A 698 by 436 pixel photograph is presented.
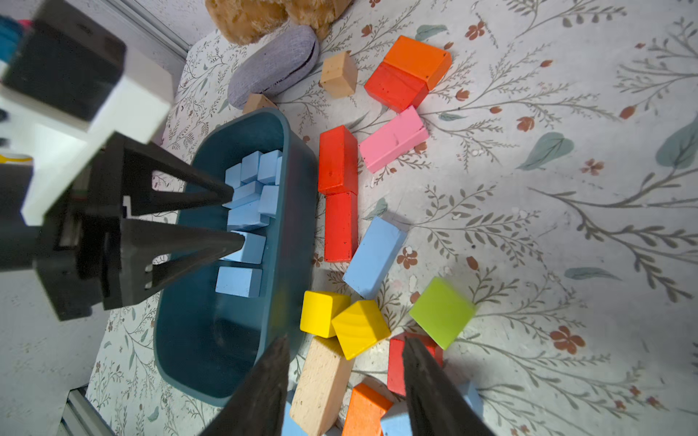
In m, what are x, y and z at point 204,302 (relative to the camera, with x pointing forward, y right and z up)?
(0.287, -0.168, -0.098)

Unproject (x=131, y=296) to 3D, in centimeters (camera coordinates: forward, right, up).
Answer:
(14.7, -13.0, -4.7)

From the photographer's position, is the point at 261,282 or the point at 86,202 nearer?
the point at 86,202

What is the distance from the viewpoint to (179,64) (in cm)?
62.4

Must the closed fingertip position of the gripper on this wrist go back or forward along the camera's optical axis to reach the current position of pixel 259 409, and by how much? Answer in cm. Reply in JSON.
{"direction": "back", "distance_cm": 3.0}

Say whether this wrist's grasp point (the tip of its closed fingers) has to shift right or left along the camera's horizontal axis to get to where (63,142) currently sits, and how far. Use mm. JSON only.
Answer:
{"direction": "left", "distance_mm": 114}

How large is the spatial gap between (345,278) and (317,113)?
195mm

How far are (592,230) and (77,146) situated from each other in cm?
27.1

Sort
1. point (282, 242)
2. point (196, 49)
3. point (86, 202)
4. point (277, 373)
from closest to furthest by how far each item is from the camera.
point (277, 373) < point (86, 202) < point (282, 242) < point (196, 49)

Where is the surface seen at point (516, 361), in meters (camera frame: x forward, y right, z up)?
(0.154, 0.108, -0.088)

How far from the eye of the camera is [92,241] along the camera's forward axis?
0.134 m

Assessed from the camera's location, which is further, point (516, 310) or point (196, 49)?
point (196, 49)

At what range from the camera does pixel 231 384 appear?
0.664 feet

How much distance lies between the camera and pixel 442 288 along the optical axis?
0.521 ft

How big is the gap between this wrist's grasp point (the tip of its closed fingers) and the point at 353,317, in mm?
92

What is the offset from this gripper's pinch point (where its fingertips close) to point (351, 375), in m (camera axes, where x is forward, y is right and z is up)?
(0.109, 0.003, -0.076)

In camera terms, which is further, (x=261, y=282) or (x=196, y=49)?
(x=196, y=49)

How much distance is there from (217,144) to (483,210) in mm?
291

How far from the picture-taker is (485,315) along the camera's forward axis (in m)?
0.168

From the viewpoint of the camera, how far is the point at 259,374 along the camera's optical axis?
0.072m

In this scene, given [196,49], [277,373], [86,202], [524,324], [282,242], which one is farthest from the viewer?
[196,49]

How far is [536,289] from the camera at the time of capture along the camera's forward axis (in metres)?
0.157

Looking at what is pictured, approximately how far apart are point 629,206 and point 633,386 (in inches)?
3.61

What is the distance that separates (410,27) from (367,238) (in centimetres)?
21.8

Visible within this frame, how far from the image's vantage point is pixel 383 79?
0.243 m

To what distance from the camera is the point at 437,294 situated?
160 mm

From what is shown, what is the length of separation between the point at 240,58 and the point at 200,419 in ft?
1.680
